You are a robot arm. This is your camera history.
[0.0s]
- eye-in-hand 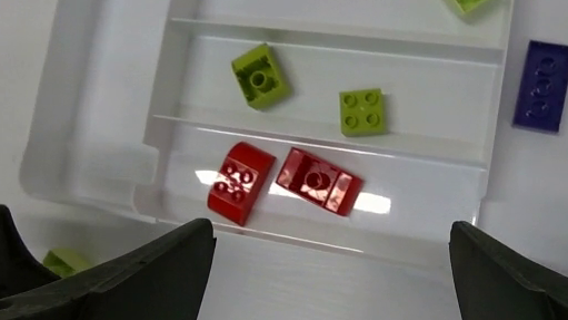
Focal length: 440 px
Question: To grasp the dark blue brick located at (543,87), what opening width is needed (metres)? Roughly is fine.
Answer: 0.03 meters

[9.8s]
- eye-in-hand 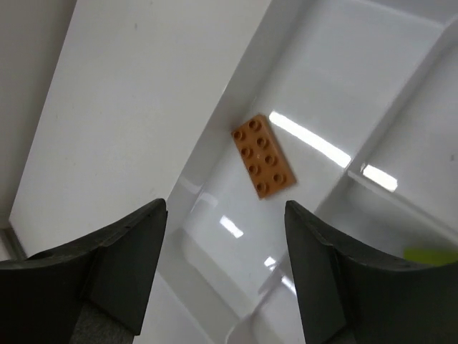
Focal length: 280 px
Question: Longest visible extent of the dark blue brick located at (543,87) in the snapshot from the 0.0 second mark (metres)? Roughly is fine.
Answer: 0.06 meters

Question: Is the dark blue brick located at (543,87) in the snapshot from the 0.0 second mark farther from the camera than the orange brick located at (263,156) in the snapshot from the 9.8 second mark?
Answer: yes

